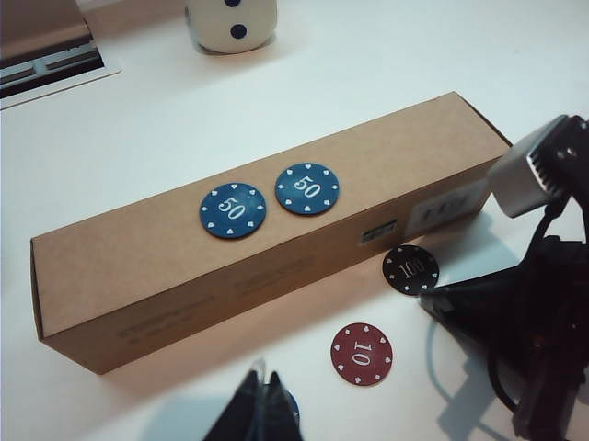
<question>Quick sanity check: is the red chip seen at column 361, row 348 closer than 40 cm to the end effector tips? Yes or no?</question>
<answer>yes</answer>
<question>Quick sanity check: is the box seen at column 132, row 279 closer than 34 cm to the end effector tips? Yes or no?</question>
<answer>yes</answer>
